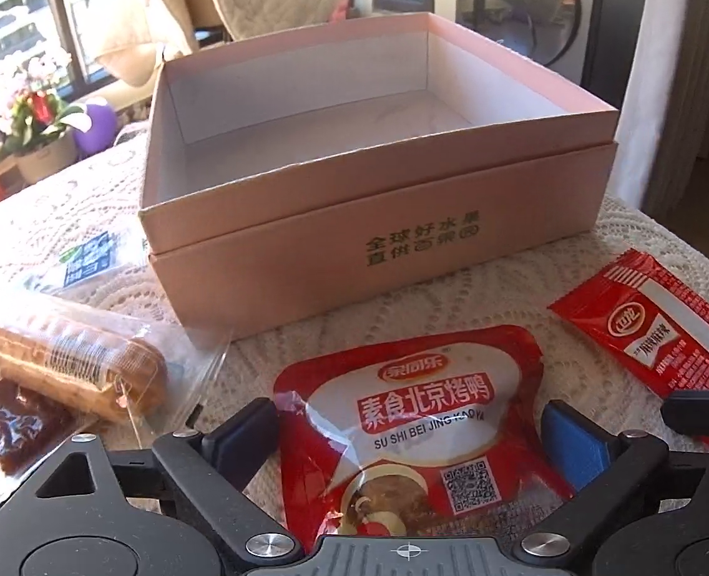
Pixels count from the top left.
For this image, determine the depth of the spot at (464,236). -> 0.184 m
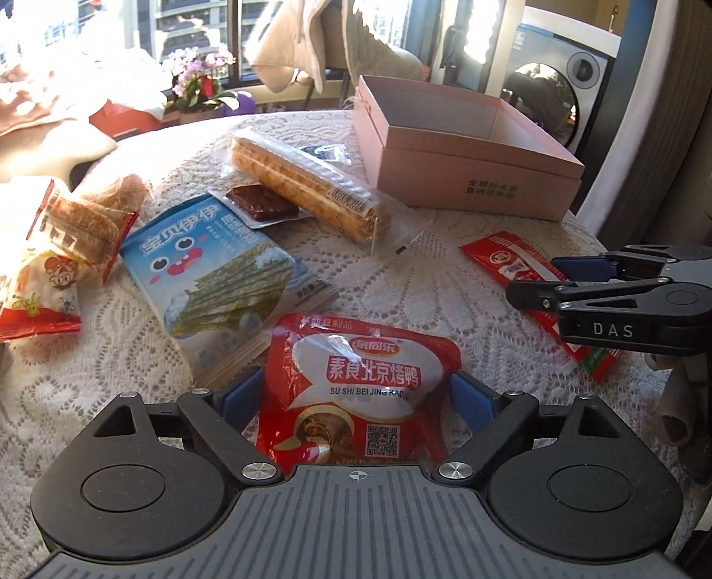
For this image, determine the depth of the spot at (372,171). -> 0.267 m
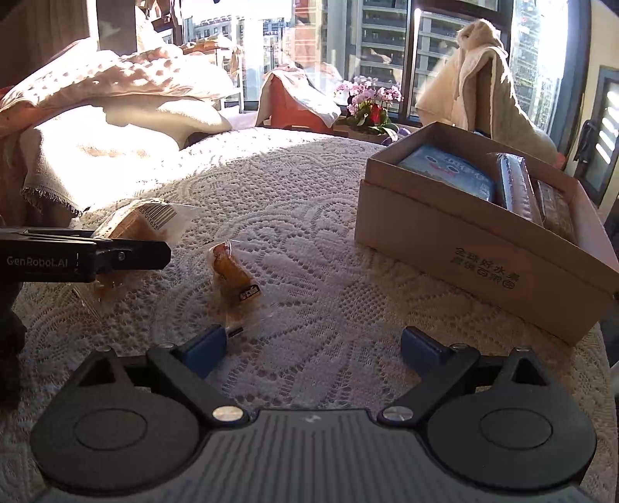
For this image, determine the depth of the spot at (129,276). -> 0.188 m
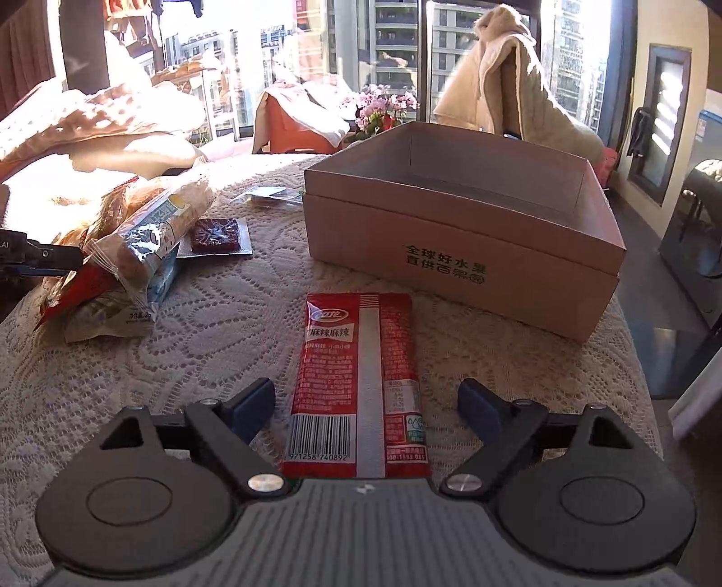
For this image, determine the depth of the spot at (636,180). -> 1.446 m
